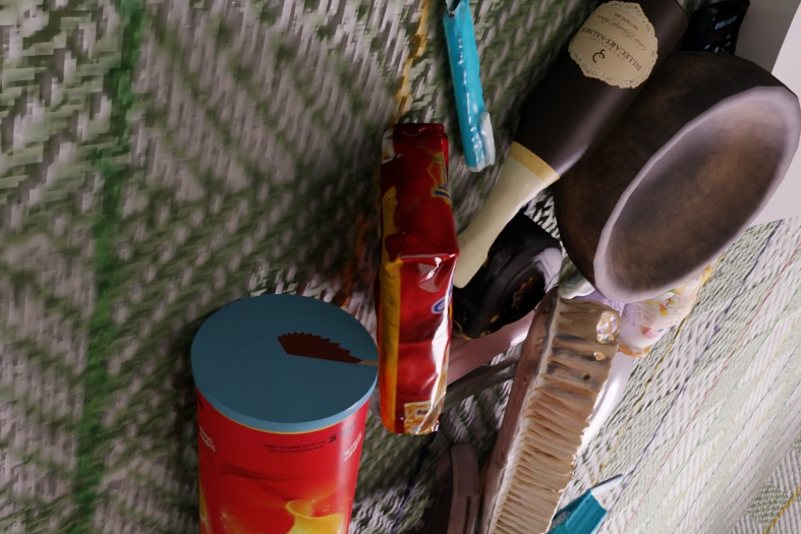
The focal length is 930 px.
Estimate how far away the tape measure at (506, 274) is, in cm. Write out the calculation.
Edges: (542, 227), (454, 335)
Real span ≈ 8.4 cm
Apparent span = sqrt((542 - 454)^2 + (335 - 227)^2) = 139 px
Distance from the camera = focal length * real span / apparent span = 930 * 8.4 / 139 = 56.2 cm
